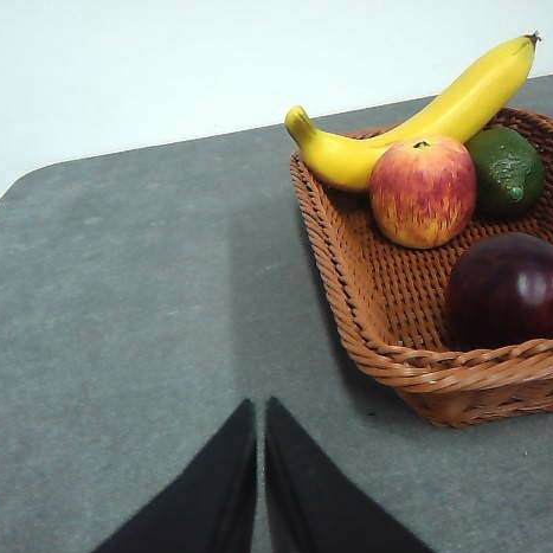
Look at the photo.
Is a gripper opening of 1 in wide enough to fit around the apple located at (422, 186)?
a: No
b: Yes
Answer:
a
In the displayed image, does the banana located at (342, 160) lie down or up relative to the basket located at (385, 287)?
a: up
b: down
Answer:
a
Would the apple need to be nudged right or left to be horizontally centred in the image?
a: left
b: right
Answer:
a
To get to the apple, does the basket located at (385, 287) need to travel up or down in the frame?
a: down
b: up
Answer:
b
